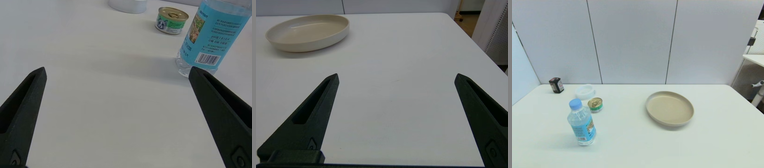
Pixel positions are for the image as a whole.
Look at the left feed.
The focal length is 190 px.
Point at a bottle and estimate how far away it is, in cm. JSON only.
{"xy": [217, 26], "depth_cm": 23.8}
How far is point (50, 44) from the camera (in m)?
0.322
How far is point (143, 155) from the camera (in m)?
0.191
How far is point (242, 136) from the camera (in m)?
0.076
